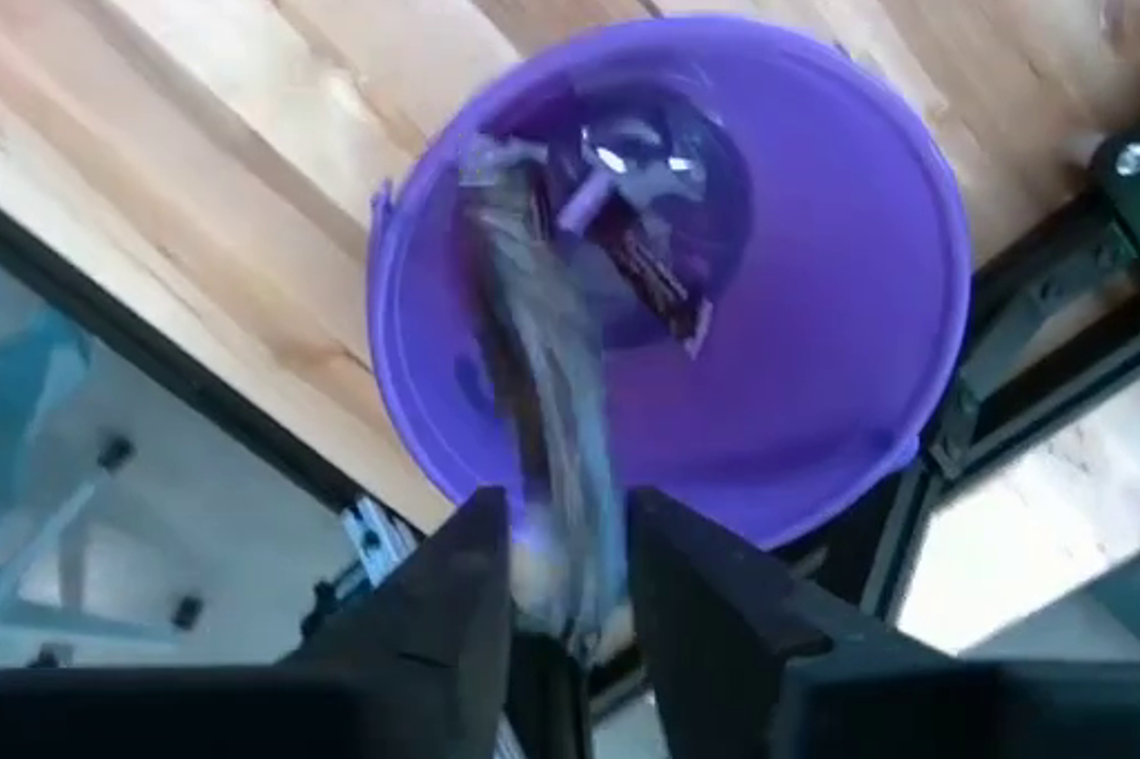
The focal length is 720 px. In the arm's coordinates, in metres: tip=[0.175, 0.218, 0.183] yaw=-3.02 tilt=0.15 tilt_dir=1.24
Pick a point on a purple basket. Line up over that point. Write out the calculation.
Purple basket: pixel (896, 259)
Where the gripper would land: (567, 229)
Gap right in the image ≈ 0.083 m
Gap up in the image ≈ 0.012 m, ignoring height (the point only appears below the landing spot because of the viewpoint)
Image right, in the arm's axes = (cos(yaw), sin(yaw)) = (cos(-3.02), sin(-3.02)) = (-0.993, -0.121)
Image up, in the arm's axes = (-sin(yaw), cos(yaw)) = (0.121, -0.993)
Move = gap right × image right + gap up × image up = 0.083 × (-0.993, -0.121) + 0.012 × (0.121, -0.993) = (-0.081, -0.022) m
New position = tip + move = (0.175, 0.218) + (-0.081, -0.022) = (0.094, 0.196) m
Distance to move = √((-0.081)² + (-0.022)²) = 0.084 m
Lined up before the move (within 0.02 m)? 0.084 ≥ 0.02, so no
